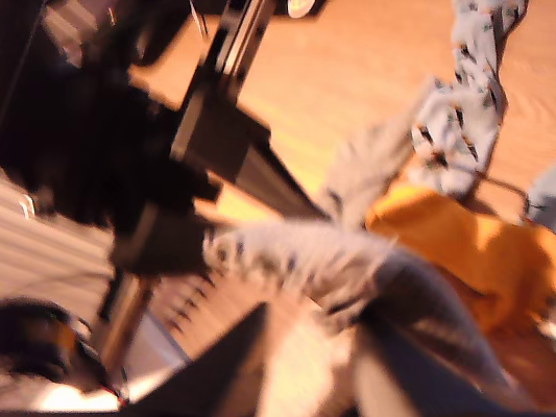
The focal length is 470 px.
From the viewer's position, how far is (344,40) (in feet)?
2.067

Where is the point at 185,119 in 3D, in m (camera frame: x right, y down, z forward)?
(-0.033, -0.032, 0.172)

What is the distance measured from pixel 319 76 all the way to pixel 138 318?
488mm

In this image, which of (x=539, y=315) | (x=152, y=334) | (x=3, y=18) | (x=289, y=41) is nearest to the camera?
(x=3, y=18)

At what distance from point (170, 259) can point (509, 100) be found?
1.373 feet

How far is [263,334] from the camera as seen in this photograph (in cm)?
11.2

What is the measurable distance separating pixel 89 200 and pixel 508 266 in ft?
1.024

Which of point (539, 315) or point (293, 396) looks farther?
point (293, 396)

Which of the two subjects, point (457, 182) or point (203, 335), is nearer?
point (457, 182)

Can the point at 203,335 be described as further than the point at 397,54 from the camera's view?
Yes

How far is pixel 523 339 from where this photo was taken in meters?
0.373

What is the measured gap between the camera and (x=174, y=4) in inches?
33.49

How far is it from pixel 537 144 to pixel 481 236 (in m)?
0.123

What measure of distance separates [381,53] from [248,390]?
554 millimetres

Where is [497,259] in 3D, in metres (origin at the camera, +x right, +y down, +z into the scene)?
(0.173, 0.040, 0.366)

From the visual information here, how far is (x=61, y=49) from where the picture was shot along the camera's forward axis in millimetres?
212

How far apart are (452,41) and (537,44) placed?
0.278ft

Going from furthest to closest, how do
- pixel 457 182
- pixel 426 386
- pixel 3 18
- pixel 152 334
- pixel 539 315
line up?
pixel 152 334, pixel 457 182, pixel 539 315, pixel 3 18, pixel 426 386

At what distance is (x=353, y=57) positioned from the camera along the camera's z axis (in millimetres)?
609

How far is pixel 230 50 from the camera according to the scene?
0.194 m

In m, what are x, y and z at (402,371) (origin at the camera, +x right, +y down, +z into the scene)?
(0.024, 0.031, 0.089)

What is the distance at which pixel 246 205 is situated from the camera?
23.33 inches

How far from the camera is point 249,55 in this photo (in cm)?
19.8
